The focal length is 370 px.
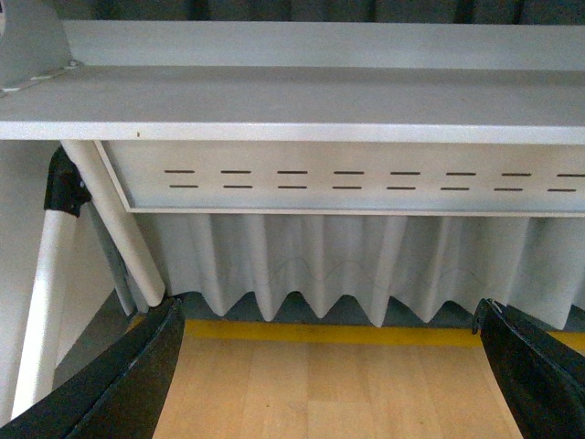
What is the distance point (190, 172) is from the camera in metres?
0.550

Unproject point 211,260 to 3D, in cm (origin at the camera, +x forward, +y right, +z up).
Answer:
(71.9, -15.9, -7.0)

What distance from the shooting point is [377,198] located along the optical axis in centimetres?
58.2

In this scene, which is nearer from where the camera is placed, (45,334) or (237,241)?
(45,334)

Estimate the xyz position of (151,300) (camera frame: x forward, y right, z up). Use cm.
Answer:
(69.1, -26.8, -14.4)

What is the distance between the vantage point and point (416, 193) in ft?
1.905

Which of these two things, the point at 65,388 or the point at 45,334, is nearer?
the point at 65,388

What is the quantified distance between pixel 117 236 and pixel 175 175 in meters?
0.145

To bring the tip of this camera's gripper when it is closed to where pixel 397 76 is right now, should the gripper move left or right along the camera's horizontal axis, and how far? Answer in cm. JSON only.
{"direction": "right", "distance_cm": 14.0}

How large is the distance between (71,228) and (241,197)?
0.246 metres

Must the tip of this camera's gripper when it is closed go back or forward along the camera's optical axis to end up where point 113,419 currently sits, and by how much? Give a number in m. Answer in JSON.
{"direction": "back", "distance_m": 0.033}

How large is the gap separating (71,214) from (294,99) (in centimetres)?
35.0

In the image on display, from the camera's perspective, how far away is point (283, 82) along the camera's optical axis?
488mm

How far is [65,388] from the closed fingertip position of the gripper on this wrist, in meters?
0.062

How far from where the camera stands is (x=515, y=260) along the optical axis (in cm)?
66.5

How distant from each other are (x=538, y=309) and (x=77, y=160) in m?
0.812

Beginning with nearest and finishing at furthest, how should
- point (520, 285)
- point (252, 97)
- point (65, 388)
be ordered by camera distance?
point (65, 388) → point (252, 97) → point (520, 285)

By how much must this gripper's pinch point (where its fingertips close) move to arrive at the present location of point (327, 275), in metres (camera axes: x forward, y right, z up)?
(0.661, 0.065, -0.085)

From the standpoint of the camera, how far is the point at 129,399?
0.239 feet

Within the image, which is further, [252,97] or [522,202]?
[522,202]

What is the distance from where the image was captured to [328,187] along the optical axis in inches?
22.42

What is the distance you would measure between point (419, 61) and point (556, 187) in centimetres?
30.5

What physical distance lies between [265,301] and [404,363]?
307mm

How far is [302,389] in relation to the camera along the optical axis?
2.264 ft

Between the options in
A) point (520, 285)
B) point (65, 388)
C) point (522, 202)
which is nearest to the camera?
point (65, 388)

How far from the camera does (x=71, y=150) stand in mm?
475

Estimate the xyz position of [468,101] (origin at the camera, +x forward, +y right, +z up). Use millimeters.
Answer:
(449, 219, 153)
